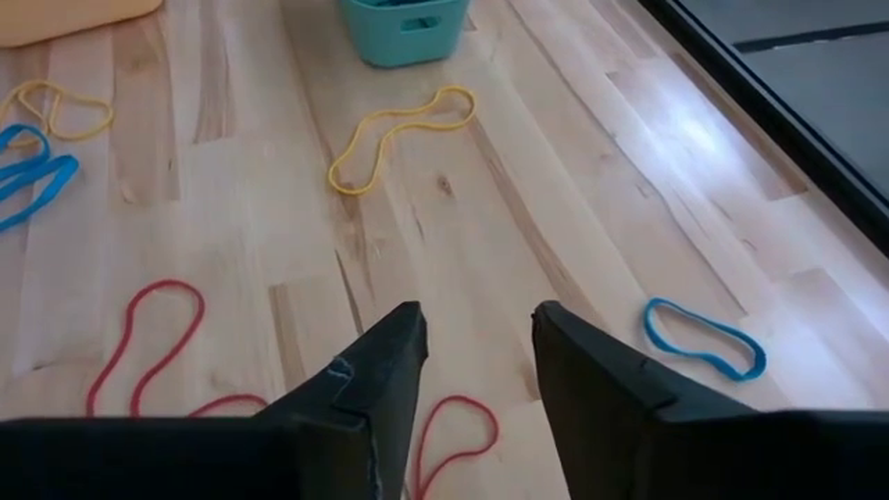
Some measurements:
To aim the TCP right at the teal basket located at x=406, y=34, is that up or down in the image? Should be up.
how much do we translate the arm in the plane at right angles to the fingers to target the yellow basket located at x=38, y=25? 12.9 in to the left and 3.8 in up, then it's aligned.
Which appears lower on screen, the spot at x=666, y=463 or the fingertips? In the picture, the spot at x=666, y=463 appears lower than the fingertips.
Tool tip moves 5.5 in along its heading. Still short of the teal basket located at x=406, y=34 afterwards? Yes.
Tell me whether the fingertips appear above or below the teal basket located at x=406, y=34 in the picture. The fingertips appear below the teal basket located at x=406, y=34 in the picture.
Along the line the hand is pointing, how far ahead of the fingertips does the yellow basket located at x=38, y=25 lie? Close to 11.6 in.
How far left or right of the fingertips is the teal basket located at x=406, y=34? Maybe 1.5 in to the left.
